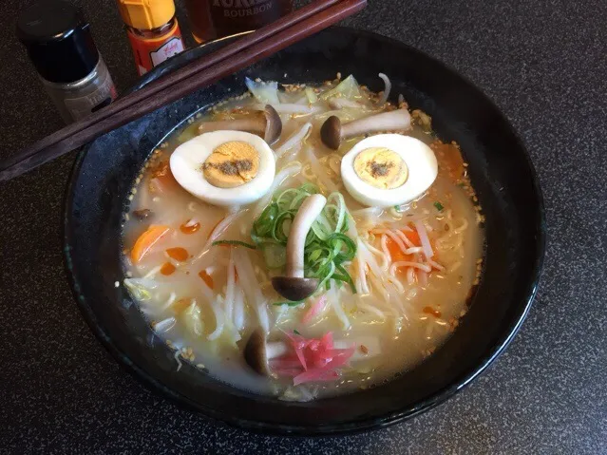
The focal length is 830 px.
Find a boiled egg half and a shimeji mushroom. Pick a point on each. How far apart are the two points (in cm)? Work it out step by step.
Boiled egg half: at (224, 167), depth ≈ 41.2 cm
Shimeji mushroom: at (281, 348), depth ≈ 37.2 cm
Difference in the image plane ≈ 8.9 cm
Depth difference = 41.2 - 37.2 = 4.0 cm
Total distance = √(difference in the image plane² + depth difference²) = √(8.9² + 4.0²) = 9.8 cm
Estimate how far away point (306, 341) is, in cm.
37.3
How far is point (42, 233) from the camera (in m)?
0.41
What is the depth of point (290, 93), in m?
0.46
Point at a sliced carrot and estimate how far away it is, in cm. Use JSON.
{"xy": [448, 159], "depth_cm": 43.3}
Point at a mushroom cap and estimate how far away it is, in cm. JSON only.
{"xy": [294, 287], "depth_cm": 35.7}
